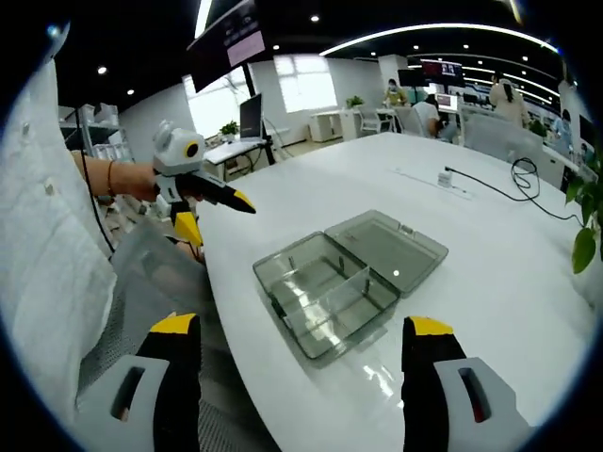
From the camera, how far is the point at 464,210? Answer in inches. The point at 464,210 sits 13.2 in from the camera.
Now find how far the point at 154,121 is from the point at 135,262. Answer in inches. The point at 135,262 and the point at 154,121 sit about 203.3 in from each other.
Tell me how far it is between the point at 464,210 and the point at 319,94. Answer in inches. The real-world distance between the point at 464,210 and the point at 319,94 is approximately 220.5 in.
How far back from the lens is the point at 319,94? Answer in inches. The camera is separated from the point at 319,94 by 179.2 in.
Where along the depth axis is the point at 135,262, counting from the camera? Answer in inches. From the viewpoint of this photo, the point at 135,262 is 8.4 in away.
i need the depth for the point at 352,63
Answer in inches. The estimated depth of the point at 352,63 from the camera is 170.1 in.
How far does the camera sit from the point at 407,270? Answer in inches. The camera sees the point at 407,270 at a depth of 9.1 in.
